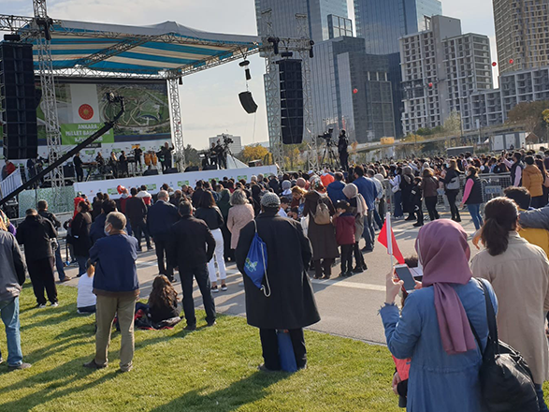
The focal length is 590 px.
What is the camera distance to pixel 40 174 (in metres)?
20.6

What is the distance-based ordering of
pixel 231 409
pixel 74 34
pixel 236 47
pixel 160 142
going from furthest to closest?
1. pixel 160 142
2. pixel 236 47
3. pixel 74 34
4. pixel 231 409

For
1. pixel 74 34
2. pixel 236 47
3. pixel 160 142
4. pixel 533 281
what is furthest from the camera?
pixel 160 142

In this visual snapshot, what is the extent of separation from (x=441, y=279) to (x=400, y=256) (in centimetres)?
151

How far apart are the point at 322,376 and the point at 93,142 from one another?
29.8 meters

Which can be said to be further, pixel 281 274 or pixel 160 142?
pixel 160 142

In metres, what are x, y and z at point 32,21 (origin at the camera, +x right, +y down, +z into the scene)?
(-8.72, -6.66, 20.59)

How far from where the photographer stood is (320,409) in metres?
4.86

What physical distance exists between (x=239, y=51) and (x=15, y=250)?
78.6 ft

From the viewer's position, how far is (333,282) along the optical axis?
9.85m

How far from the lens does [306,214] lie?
10398mm

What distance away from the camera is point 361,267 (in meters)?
10.7

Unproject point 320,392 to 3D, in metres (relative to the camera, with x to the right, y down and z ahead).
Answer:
(0.40, 1.64, 5.21)

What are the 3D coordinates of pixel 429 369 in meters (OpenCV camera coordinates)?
(0.76, 0.80, 2.93)

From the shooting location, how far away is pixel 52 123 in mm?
24170

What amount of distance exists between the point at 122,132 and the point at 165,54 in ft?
22.2

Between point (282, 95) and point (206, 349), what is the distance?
23.4 metres

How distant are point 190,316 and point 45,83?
692 inches

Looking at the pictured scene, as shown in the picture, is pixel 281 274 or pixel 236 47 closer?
pixel 281 274

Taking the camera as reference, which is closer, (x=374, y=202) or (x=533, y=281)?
(x=533, y=281)

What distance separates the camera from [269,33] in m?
28.2

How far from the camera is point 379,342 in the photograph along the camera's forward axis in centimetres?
650

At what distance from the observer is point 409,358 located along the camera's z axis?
302 centimetres
